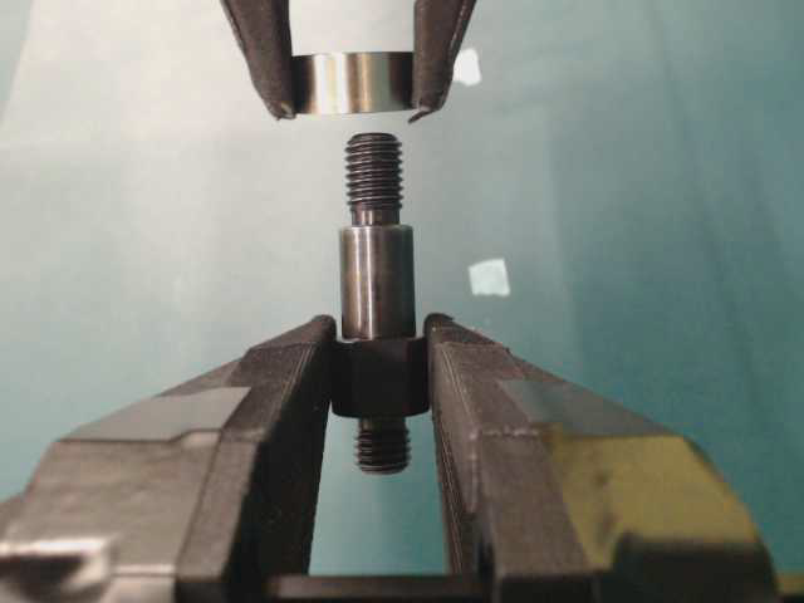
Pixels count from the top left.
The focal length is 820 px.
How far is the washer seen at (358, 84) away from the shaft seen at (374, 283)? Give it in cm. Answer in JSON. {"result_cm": 4.1}
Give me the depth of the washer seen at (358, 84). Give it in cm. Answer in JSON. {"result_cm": 13.1}
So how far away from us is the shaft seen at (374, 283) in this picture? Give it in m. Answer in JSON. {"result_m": 0.158}
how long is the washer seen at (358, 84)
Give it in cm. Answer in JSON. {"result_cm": 1.9}
